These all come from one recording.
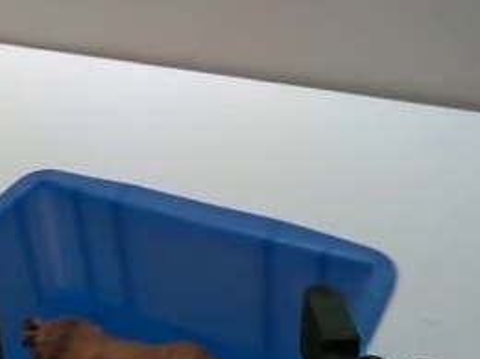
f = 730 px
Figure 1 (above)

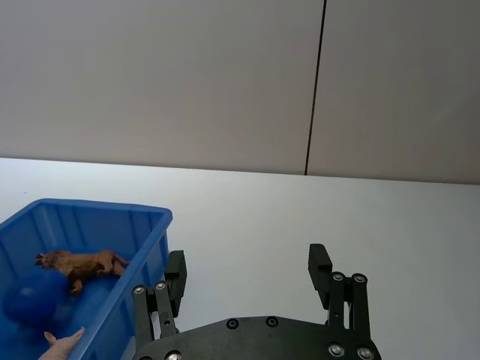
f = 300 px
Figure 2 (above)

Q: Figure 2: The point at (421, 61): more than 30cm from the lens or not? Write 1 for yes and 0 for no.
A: 1
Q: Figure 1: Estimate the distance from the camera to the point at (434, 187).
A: 46.2cm.
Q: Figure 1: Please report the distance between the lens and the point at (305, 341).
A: 16.8cm.
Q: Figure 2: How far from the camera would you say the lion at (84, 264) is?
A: 32.9cm.
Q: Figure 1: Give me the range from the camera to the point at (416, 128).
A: 52.1cm.
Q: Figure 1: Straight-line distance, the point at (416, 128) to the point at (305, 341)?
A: 37.5cm.
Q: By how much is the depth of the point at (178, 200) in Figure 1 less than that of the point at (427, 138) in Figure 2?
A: 20.8cm.
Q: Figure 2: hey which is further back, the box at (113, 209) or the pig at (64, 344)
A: The box.
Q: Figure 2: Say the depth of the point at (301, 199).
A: 51.1cm.
